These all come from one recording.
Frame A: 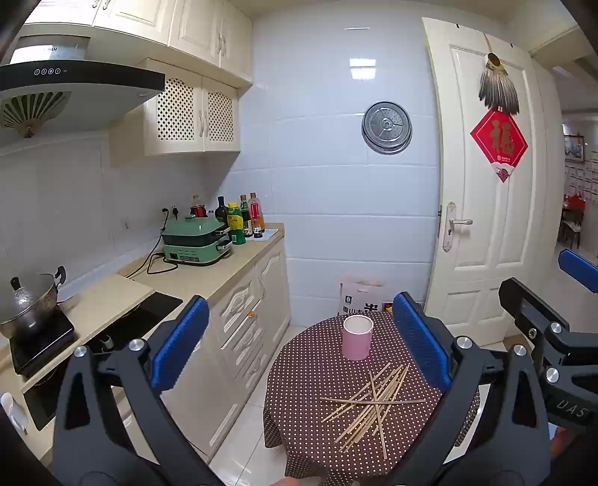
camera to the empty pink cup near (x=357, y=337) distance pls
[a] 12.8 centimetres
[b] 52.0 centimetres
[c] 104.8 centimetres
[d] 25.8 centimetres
b
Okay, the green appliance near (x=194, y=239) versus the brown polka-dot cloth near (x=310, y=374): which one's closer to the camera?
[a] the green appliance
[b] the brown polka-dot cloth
b
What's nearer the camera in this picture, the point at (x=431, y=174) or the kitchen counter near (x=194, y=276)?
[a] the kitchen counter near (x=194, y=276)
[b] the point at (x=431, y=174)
a
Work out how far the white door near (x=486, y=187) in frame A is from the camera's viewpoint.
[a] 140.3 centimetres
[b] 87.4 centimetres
b
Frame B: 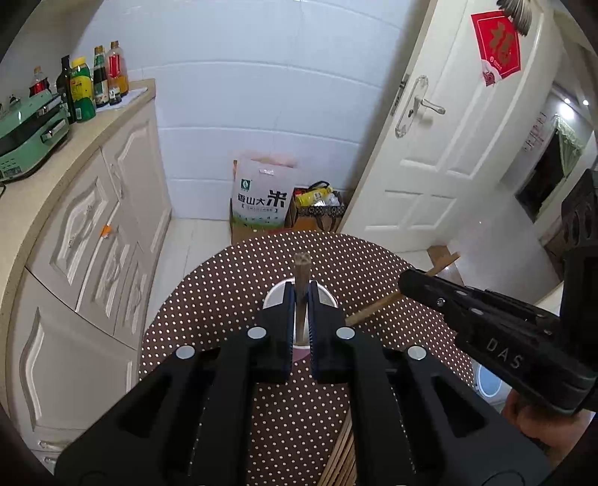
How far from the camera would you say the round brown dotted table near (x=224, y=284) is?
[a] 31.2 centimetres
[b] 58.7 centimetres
a
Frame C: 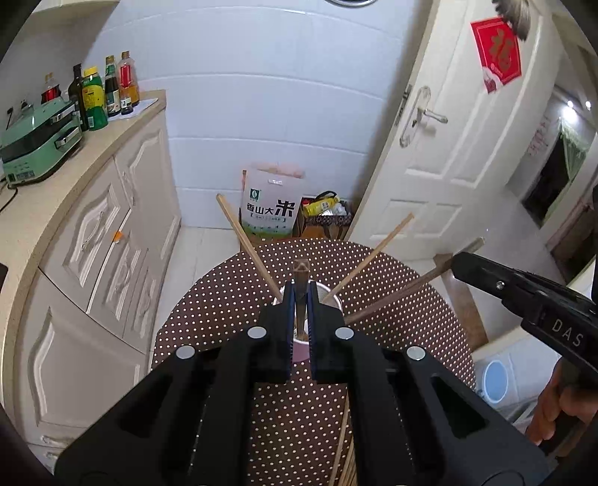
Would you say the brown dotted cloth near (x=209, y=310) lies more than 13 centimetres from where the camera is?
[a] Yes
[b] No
a
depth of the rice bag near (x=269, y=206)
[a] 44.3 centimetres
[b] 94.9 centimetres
b
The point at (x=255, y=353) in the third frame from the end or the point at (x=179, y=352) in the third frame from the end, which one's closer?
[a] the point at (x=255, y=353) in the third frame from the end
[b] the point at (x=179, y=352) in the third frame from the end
b
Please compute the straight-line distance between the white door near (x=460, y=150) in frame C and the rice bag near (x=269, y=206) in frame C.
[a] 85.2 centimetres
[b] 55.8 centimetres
a
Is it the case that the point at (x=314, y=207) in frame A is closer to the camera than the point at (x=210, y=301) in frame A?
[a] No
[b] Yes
a
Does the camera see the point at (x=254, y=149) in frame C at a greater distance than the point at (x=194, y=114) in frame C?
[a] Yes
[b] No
a
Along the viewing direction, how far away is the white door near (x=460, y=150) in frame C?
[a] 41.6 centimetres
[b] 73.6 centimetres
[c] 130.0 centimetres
b
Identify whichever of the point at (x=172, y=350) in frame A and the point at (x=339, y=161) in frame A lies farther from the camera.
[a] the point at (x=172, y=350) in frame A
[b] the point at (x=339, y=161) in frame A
b
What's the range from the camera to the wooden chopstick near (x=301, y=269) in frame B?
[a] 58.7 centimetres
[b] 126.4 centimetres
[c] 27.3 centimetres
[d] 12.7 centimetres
d
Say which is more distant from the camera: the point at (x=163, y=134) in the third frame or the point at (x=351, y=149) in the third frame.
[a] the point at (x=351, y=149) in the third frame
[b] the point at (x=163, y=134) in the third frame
a
